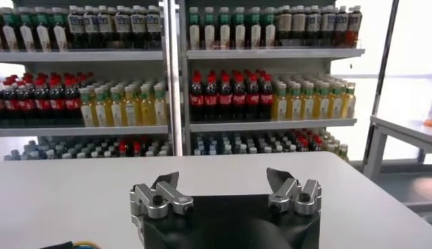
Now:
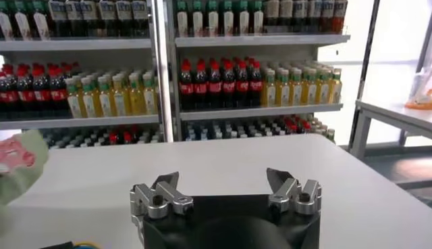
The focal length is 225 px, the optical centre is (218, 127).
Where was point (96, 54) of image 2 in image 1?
[111, 65]
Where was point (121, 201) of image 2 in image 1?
[123, 217]
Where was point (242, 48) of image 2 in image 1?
[253, 61]
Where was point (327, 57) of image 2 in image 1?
[341, 70]
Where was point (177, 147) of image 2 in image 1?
[186, 158]
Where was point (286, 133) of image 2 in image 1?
[297, 147]
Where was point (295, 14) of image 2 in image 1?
[308, 28]
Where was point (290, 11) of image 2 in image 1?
[303, 25]
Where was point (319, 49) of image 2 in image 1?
[332, 62]
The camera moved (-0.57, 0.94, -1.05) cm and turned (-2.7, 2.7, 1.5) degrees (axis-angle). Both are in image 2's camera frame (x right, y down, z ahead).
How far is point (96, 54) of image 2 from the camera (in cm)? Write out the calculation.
Same point in image 1: (111, 65)
Lens distortion: small
Without the rotation = (111, 65) rotated by (2.7, -2.7, -1.5) degrees = (94, 55)
Shift in x = 94 − 96 = -2 px, too small to triangulate
Depth by eye ≈ 131.9 cm
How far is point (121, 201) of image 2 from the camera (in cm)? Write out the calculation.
Same point in image 1: (123, 217)
Lens distortion: small
Without the rotation = (123, 217) rotated by (2.7, -2.7, -1.5) degrees = (114, 209)
Shift in y = 209 − 201 = 8 px, too small to triangulate
Depth by eye ≈ 38.4 cm
